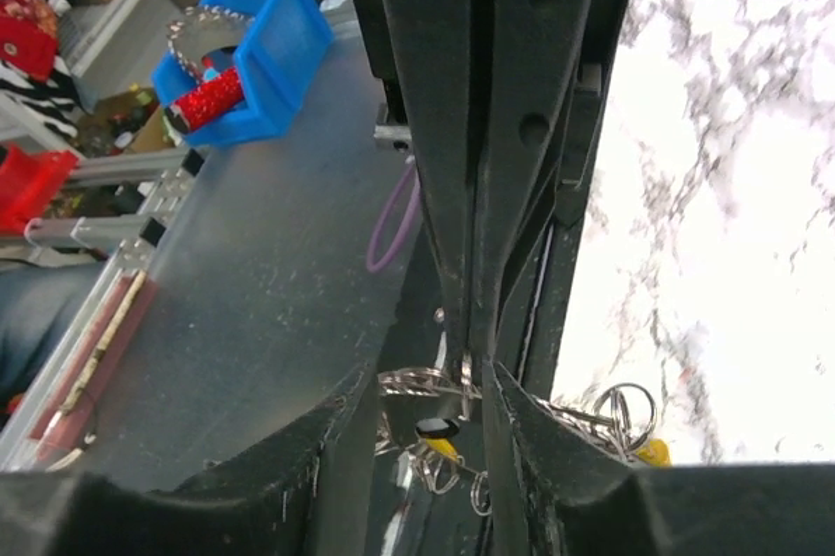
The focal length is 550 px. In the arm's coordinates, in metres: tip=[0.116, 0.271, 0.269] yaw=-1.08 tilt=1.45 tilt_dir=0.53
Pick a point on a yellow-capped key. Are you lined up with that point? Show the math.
Yellow-capped key: pixel (654, 453)
Where the gripper would land if lowered straight down: (581, 534)
Offset right in the image ≈ 0.055 m
Offset up in the image ≈ 0.045 m
Image right, in the arm's axes = (cos(yaw), sin(yaw)) = (cos(-1.08), sin(-1.08)) = (0.471, -0.882)
Image up, in the arm's axes = (-sin(yaw), cos(yaw)) = (0.882, 0.471)
Move = offset right * image right + offset up * image up = 0.055 * (0.471, -0.882) + 0.045 * (0.882, 0.471) = (0.066, -0.027) m
Target = tip + move = (0.116, 0.271) + (0.066, -0.027) = (0.182, 0.244) m
Distance to move = sqrt(0.066^2 + (-0.027)^2) = 0.071 m
Lined up (within 0.02 m)? 0.071 >= 0.02, so no
